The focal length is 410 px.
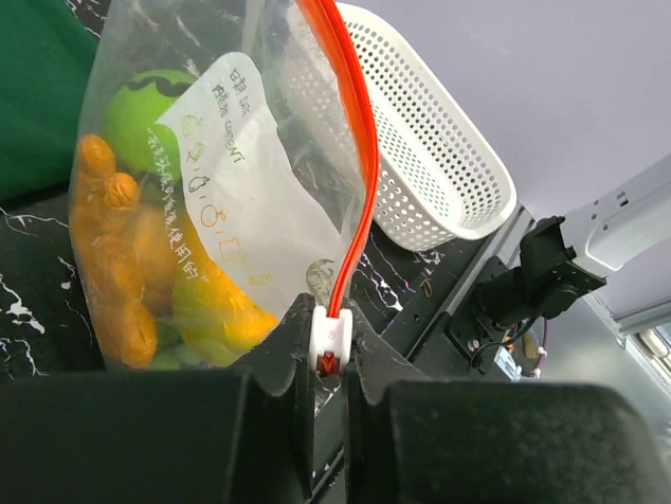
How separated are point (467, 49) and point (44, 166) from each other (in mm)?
656

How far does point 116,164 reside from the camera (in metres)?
0.203

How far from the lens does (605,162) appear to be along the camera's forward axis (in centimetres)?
66.8

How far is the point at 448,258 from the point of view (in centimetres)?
56.1

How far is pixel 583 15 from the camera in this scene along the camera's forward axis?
1.961ft

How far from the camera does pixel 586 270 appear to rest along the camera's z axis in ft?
1.364

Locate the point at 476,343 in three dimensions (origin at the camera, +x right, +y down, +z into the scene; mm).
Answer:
(168, 109, 488)

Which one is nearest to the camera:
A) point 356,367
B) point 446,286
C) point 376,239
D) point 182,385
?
point 182,385

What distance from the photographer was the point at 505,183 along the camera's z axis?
57.5cm

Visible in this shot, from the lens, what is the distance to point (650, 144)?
626 mm

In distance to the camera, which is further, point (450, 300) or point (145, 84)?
point (450, 300)

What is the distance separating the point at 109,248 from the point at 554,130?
70.7cm

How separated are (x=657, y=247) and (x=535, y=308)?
0.379m

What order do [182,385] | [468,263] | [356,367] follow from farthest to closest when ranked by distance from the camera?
1. [468,263]
2. [356,367]
3. [182,385]

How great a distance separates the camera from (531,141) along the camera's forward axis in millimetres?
713

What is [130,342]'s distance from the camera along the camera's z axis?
212mm

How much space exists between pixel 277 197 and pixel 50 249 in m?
0.217

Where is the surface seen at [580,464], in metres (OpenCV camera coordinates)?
(0.019, 0.016, 0.031)

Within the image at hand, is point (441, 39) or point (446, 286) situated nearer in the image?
point (446, 286)

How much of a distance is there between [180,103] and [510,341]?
18.87 inches

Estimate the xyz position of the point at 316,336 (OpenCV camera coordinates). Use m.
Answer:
(-0.005, 0.022, 0.109)

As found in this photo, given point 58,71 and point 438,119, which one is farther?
point 438,119

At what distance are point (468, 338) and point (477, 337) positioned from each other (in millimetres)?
17
